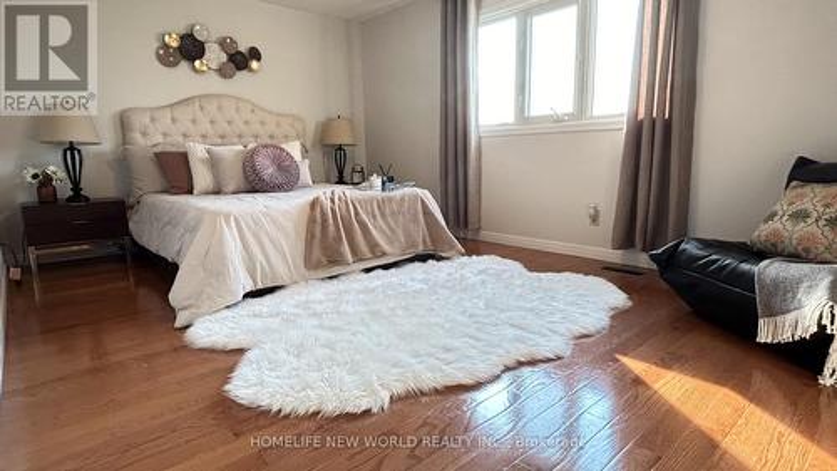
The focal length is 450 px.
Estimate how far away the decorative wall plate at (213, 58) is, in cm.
412.5
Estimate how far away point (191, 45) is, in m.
3.98
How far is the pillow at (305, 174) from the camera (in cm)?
370.6
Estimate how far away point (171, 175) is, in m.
3.44
